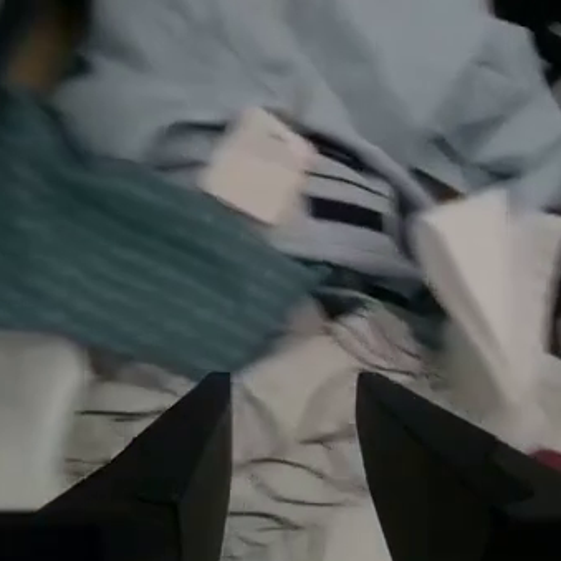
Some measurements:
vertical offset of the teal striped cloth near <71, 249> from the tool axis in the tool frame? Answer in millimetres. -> up by 14 mm
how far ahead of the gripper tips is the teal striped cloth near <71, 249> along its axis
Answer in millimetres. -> approx. 67 mm
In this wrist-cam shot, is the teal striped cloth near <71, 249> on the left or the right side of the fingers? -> left
